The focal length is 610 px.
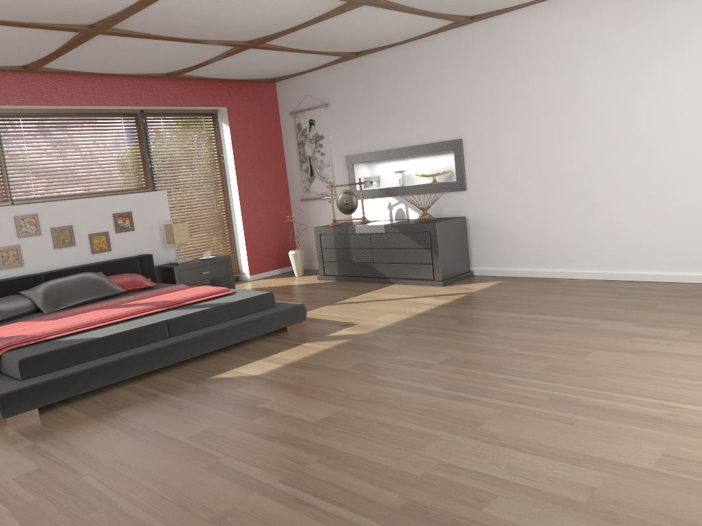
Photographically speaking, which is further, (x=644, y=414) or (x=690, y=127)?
(x=690, y=127)

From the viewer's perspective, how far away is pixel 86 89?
19.8 feet

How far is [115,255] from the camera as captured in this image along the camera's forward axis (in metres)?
6.16

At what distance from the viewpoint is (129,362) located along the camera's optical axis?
3710 millimetres

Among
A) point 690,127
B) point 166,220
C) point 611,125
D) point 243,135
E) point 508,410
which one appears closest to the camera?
point 508,410

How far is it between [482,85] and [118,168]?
3843mm

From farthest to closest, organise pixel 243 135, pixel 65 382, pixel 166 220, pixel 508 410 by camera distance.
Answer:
pixel 243 135 > pixel 166 220 > pixel 65 382 > pixel 508 410

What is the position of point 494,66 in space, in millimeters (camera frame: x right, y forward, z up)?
(1327, 5616, 1821)

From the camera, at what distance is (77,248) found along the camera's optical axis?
232 inches

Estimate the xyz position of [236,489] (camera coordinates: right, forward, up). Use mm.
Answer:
(-432, 2286, -852)

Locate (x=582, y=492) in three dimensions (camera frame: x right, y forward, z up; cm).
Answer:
(76, 201, -76)

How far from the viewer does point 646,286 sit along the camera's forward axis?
482 cm

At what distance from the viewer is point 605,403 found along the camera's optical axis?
8.80ft

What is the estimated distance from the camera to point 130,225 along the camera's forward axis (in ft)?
20.6

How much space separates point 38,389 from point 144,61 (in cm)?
319

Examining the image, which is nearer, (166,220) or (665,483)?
(665,483)

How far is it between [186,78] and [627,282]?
483 centimetres

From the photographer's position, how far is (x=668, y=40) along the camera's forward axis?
181 inches

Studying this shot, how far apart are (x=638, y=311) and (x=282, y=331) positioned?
254cm

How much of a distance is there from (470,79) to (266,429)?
13.8 ft

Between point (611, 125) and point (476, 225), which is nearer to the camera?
point (611, 125)

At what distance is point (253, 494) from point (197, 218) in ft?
17.4

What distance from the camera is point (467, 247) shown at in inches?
239
